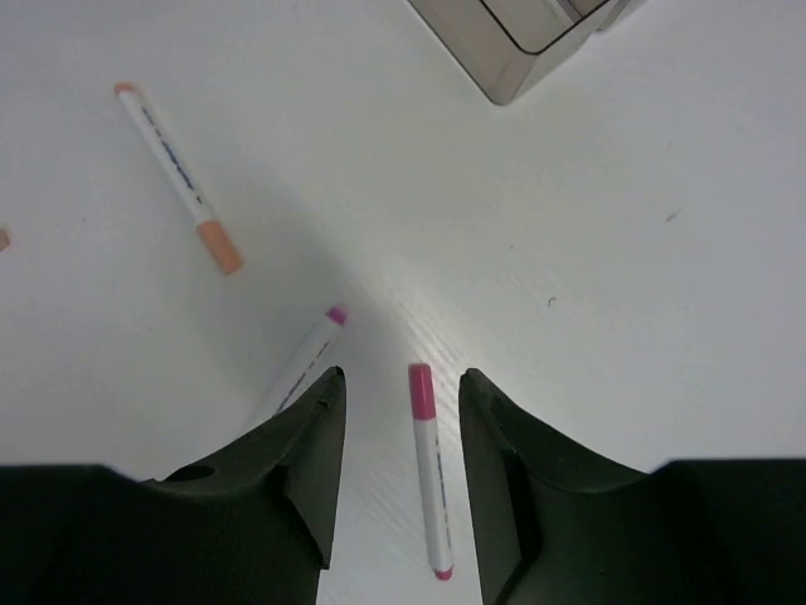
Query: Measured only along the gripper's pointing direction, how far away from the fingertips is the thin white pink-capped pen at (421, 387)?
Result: 7 cm.
